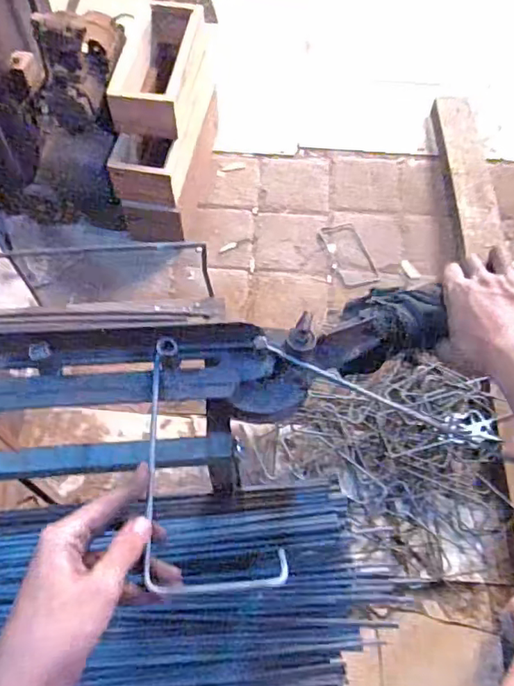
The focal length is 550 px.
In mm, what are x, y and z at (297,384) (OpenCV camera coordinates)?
(36, 36, 474)

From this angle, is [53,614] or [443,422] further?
[443,422]

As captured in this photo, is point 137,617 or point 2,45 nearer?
point 137,617

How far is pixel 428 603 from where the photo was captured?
1098 millimetres

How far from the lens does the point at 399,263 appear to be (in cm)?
146.1

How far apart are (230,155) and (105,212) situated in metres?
0.476

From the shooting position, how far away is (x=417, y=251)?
58.55 inches

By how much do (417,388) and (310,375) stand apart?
841mm

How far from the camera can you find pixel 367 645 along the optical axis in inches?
41.05

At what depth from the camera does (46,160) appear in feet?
4.581

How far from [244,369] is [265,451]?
79.0 cm

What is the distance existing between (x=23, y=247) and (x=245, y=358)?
1.176m

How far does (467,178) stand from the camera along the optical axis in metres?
1.599

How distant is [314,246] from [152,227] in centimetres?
43.9

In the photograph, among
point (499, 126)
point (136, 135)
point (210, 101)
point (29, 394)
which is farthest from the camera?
point (499, 126)

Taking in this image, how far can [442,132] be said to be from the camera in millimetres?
1661

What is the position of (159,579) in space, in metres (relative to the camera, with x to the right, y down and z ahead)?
(-0.067, 0.162, 0.372)

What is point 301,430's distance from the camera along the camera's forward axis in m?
1.232

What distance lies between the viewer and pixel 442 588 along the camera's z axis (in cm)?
110.3

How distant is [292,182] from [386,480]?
913 millimetres

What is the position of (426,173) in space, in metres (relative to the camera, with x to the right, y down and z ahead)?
(0.506, -0.503, 1.655)

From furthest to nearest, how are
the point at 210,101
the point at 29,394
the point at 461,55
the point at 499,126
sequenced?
the point at 461,55, the point at 499,126, the point at 210,101, the point at 29,394

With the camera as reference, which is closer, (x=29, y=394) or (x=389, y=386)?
(x=29, y=394)
